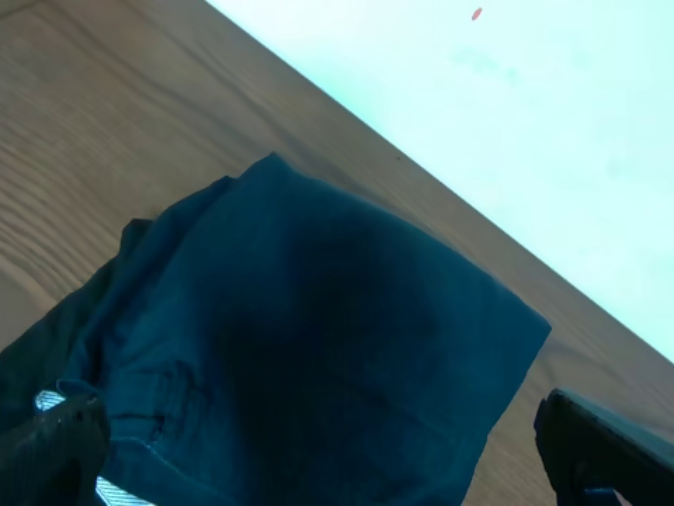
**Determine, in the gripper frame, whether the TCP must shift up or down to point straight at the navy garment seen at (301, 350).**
down

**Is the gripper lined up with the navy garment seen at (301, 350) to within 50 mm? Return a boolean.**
false

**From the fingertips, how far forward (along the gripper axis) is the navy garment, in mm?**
approx. 169 mm

